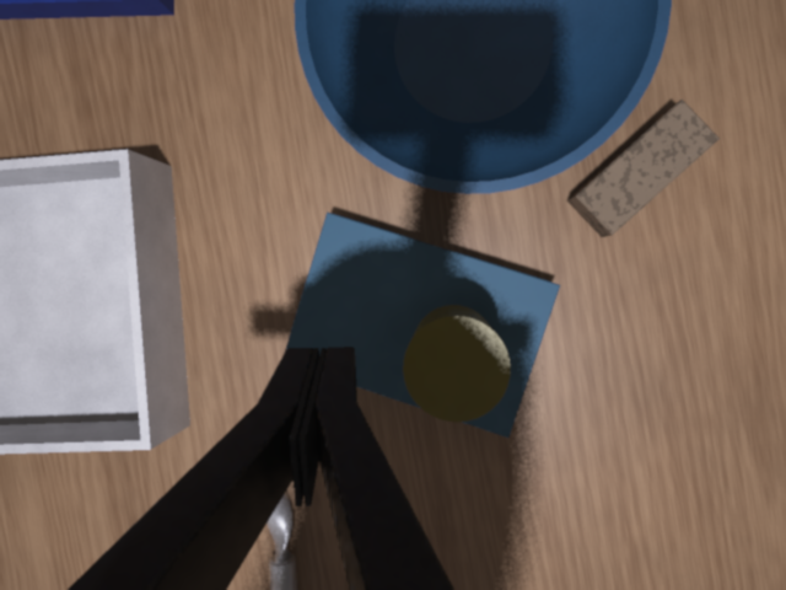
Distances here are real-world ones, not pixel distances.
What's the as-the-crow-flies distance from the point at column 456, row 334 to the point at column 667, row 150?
13.1 cm

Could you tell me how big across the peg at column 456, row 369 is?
3.6 cm

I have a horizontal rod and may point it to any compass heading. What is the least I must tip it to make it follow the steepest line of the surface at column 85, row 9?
90°

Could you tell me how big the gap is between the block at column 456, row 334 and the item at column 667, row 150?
3.1 cm

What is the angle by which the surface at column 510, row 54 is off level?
0°

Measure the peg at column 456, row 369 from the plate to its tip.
6.1 cm

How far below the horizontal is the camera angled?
84°

